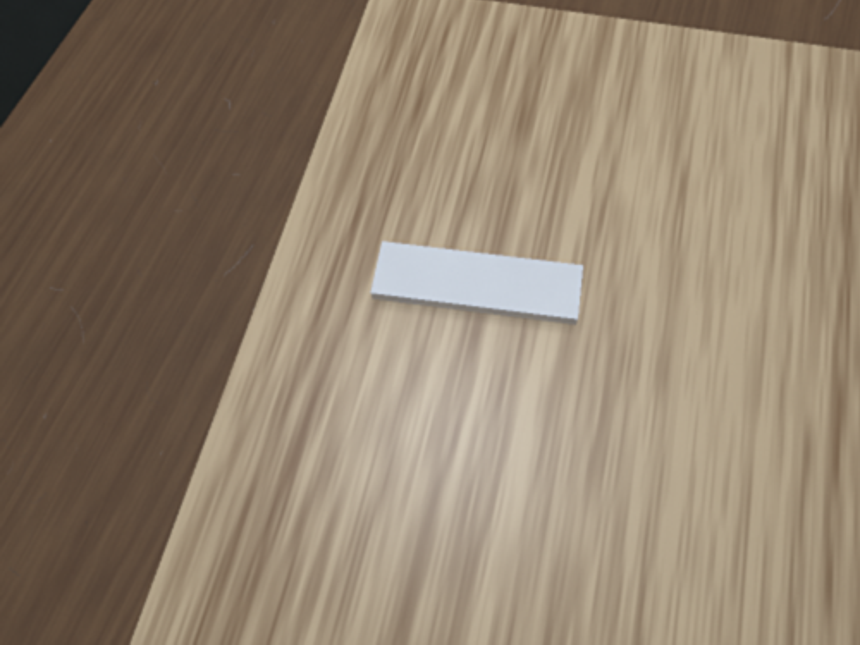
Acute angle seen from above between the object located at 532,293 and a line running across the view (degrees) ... 10 degrees
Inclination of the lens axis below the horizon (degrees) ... 65 degrees
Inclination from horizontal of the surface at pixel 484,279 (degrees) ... 0 degrees
